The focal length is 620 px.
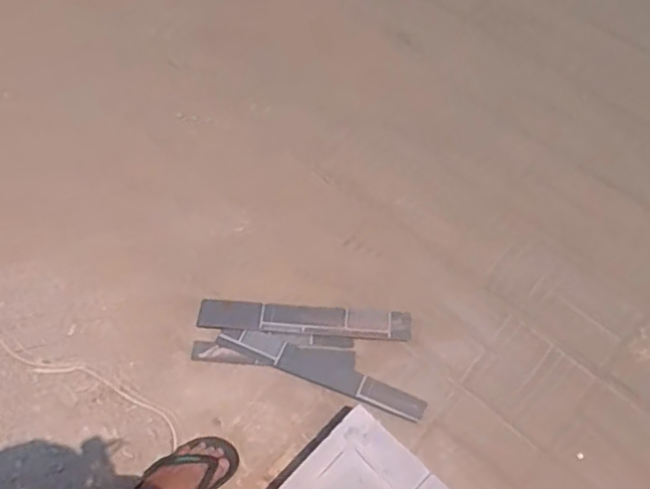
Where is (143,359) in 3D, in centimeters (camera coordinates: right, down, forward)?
(-41.7, 26.4, 141.0)

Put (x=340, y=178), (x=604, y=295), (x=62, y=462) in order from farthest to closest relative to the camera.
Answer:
(x=340, y=178) > (x=604, y=295) > (x=62, y=462)

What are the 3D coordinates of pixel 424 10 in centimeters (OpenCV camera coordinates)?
(30.4, -71.6, 190.5)

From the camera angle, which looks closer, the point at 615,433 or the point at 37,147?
the point at 615,433

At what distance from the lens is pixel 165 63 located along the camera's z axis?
1810mm

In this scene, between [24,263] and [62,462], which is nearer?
[62,462]

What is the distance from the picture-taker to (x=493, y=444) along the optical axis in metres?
1.326

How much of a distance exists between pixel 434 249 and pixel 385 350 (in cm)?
28.3

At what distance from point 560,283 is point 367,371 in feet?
1.677

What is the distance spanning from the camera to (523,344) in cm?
141.2

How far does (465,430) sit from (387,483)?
22.4 centimetres

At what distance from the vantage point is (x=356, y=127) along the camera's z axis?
1.687 metres

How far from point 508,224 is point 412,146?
0.324m

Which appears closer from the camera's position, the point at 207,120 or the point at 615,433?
the point at 615,433

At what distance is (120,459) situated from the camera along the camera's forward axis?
131.6 centimetres

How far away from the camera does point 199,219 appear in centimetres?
158.0

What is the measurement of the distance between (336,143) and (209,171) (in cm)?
34.9

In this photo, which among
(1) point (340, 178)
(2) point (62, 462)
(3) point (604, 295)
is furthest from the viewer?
(1) point (340, 178)

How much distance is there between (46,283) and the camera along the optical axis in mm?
1498

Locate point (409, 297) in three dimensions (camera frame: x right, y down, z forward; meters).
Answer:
(0.198, 0.124, 1.464)

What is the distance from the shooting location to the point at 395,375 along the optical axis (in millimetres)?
1387

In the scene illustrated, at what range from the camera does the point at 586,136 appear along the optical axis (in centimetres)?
168.2

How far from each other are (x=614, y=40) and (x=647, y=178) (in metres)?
0.520
